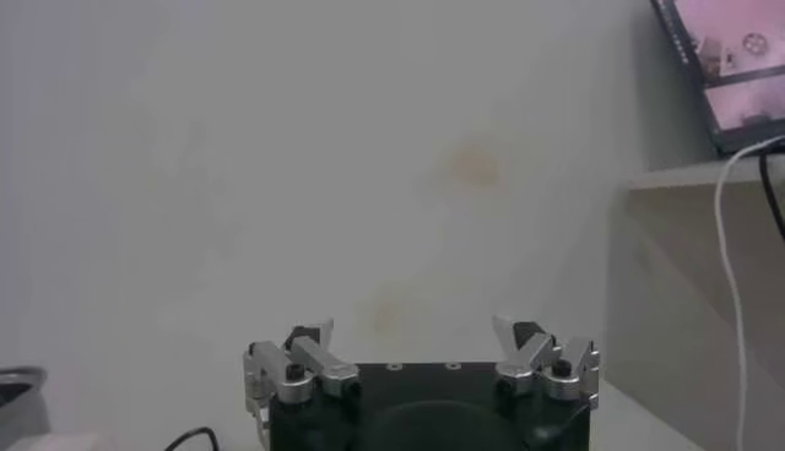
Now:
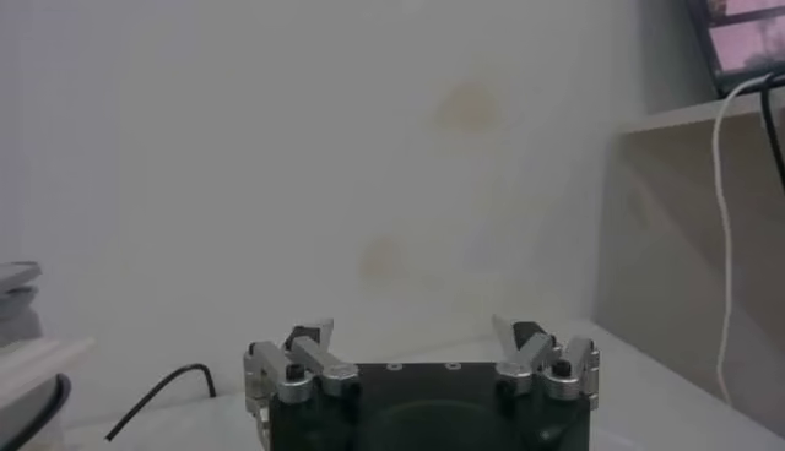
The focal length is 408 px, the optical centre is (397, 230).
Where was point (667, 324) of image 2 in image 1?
[683, 379]
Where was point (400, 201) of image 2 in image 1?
[406, 260]
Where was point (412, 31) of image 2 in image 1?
[416, 96]
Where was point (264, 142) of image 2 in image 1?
[272, 205]
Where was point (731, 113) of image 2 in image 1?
[732, 180]
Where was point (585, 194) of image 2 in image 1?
[591, 248]
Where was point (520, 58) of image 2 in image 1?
[521, 118]
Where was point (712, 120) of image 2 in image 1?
[713, 184]
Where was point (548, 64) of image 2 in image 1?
[549, 123]
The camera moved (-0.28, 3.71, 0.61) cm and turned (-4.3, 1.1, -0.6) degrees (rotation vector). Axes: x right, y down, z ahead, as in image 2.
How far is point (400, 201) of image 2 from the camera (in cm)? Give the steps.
In image 1: (406, 260)
Lens distortion: small
With the camera's turn undone = (406, 260) rotated by (4.3, -1.1, 0.6) degrees = (398, 229)
Shift in y = 229 - 201 = 28 px
Pixels from centre = 229 - 230 = -1 px
Depth = (focal length * move down - pixels from centre * move ahead) / shift = (408 * 3.71 - (-1) * 0.61) / 28 = (1513.68 - (-0.61)) / 28 = 1514.29 / 28 = 54.1 cm
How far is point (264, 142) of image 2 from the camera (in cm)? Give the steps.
In image 1: (272, 205)
Lens distortion: small
With the camera's turn undone = (272, 205) rotated by (4.3, -1.1, 0.6) degrees = (263, 172)
Shift in y = 172 - 142 = 30 px
Pixels from centre = 172 - 230 = -58 px
Depth = (focal length * move down - pixels from centre * move ahead) / shift = (408 * 3.71 - (-58) * 0.61) / 30 = (1513.68 - (-35.38)) / 30 = 1549.06 / 30 = 51.6 cm
